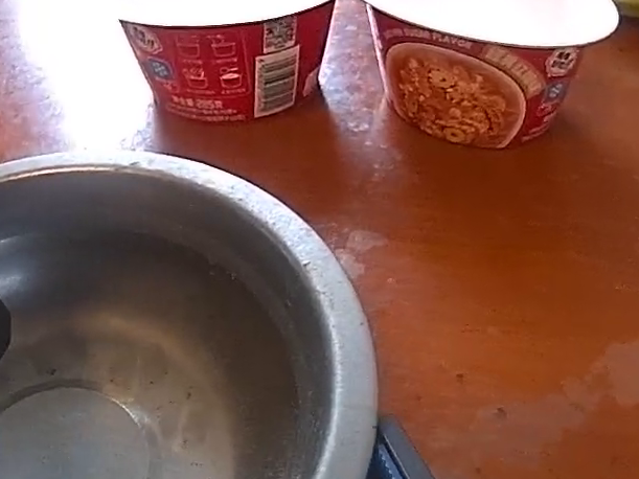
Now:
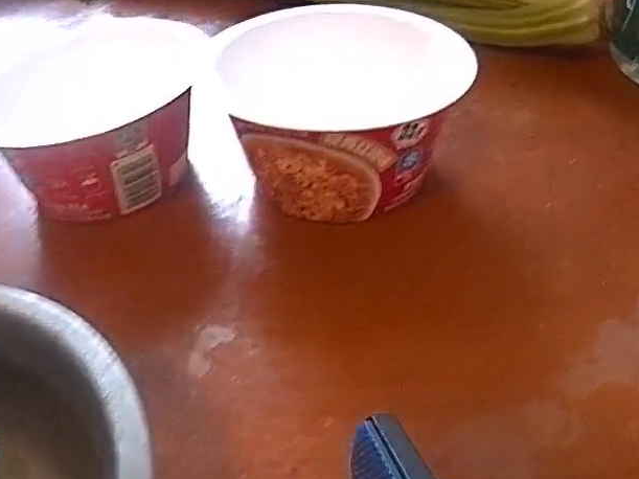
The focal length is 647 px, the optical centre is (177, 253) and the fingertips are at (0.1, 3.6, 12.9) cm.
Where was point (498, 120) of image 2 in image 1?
[613, 78]
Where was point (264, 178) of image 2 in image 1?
[407, 93]
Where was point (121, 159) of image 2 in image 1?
[267, 55]
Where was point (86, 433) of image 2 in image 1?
[269, 318]
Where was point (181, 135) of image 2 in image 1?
[321, 43]
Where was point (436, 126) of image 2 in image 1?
[579, 62]
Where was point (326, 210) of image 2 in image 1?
[469, 132]
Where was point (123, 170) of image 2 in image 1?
[266, 69]
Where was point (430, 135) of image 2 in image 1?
[573, 70]
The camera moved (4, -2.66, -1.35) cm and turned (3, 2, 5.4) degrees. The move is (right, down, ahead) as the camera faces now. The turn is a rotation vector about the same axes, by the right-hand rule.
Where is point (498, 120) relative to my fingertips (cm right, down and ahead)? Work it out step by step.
Match in image 1: (613, 78)
Lens distortion: too large to triangulate
Depth by eye ≈ 27.4 cm
Right of the camera ≈ 15.1 cm
Down from the camera ≈ -6.3 cm
From the fingertips = (right, down, depth) - fingertips = (15.1, -6.3, 27.4) - (0.1, 3.6, 12.9) = (15.0, -9.9, 14.5) cm
Between the fingers? no
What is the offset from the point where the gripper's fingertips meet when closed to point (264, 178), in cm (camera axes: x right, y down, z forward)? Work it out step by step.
Match in image 1: (407, 93)
Lens distortion: too large to triangulate
Depth by eye ≈ 24.7 cm
Right of the camera = (x - centre x) · depth / focal length = (264 - 177) · 24.7 / 647 = 3.3 cm
Down from the camera = (y - centre y) · depth / focal length = (178 - 253) · 24.7 / 647 = -2.9 cm
From the fingertips = (right, down, depth) - fingertips = (3.3, -2.9, 24.7) - (0.1, 3.6, 12.9) = (3.2, -6.5, 11.8) cm
Between the fingers? no
